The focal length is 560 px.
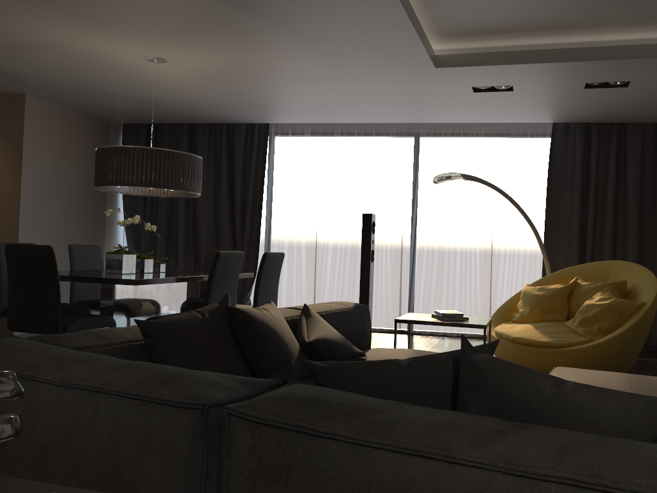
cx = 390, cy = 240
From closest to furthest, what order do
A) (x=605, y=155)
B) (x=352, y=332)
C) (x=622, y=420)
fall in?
1. (x=622, y=420)
2. (x=352, y=332)
3. (x=605, y=155)

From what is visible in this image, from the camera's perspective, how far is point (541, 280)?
5401 mm

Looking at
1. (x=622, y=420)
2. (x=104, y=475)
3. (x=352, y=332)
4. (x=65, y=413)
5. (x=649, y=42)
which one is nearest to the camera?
(x=622, y=420)

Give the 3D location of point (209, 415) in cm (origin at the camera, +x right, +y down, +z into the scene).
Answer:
(-37, 36, 116)

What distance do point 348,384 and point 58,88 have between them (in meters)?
5.65

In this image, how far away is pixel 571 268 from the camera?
17.4 ft

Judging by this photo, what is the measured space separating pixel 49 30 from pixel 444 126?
14.0ft

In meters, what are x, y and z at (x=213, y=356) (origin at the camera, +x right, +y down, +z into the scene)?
(-0.65, 0.42, 2.07)

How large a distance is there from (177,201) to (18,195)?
1745 millimetres

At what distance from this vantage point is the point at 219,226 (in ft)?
23.5

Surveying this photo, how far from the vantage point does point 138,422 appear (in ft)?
3.99

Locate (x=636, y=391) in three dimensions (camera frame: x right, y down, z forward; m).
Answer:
(1.06, 0.65, 2.45)

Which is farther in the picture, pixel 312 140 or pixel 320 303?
pixel 312 140

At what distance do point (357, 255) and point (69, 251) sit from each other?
10.5 ft

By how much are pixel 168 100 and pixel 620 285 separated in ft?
15.6

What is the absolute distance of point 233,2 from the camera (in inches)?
137

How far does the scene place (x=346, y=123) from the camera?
7.15 metres

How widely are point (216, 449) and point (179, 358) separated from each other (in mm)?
883

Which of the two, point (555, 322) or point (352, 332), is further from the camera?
point (555, 322)

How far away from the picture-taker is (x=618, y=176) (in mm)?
6346

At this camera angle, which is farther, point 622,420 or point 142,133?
point 142,133

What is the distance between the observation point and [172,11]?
365 centimetres

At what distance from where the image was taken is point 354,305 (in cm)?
354
